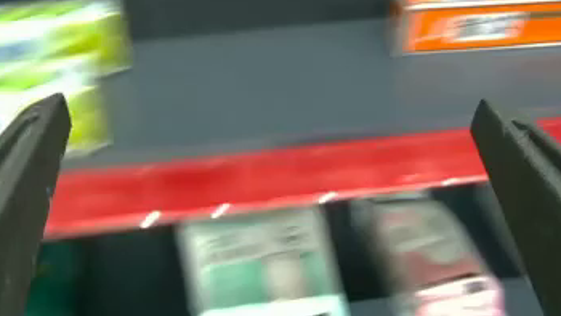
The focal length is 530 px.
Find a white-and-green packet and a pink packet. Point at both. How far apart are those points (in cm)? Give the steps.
White-and-green packet: pixel (260, 291), depth ≈ 65.1 cm
Pink packet: pixel (427, 260), depth ≈ 71.8 cm
Offset across the image ≈ 23.3 cm
Depth offset = 71.8 - 65.1 = 6.7 cm
Distance = √(offset across the image² + depth offset²) = √(23.3² + 6.7²) = 24.2 cm
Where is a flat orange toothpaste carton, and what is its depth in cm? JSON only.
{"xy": [523, 12], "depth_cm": 39.5}
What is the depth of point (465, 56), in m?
0.418
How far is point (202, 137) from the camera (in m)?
0.362
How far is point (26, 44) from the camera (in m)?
0.389
